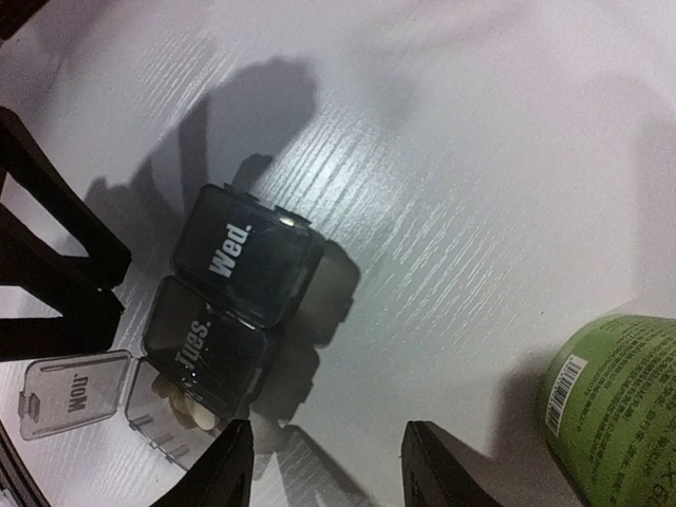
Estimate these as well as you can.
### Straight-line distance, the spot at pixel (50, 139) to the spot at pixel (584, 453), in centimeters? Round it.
Around 26 cm, point to point.

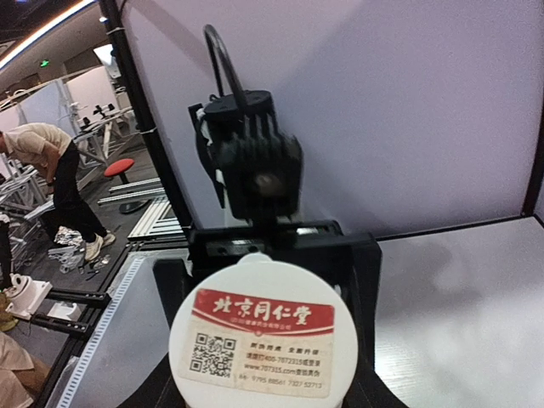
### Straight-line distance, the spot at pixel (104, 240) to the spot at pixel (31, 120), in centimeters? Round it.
Around 224 cm, point to point.

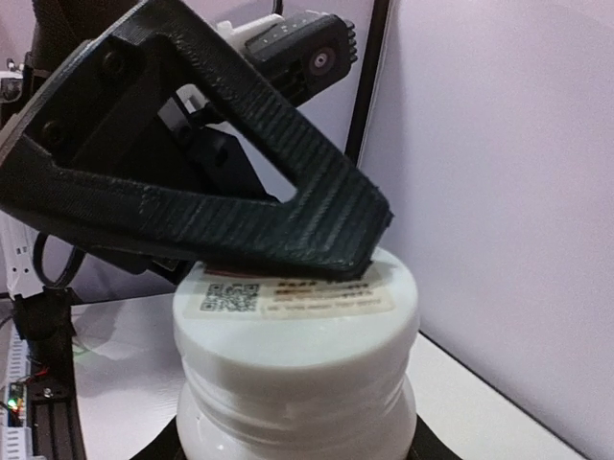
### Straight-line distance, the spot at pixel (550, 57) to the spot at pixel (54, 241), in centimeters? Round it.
Around 103 cm, point to point.

